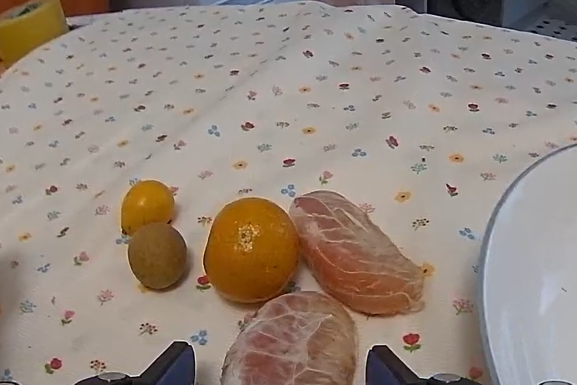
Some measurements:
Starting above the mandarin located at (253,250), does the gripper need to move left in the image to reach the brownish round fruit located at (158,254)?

yes

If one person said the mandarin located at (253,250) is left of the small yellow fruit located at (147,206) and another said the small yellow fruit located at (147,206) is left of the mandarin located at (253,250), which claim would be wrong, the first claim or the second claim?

the first claim

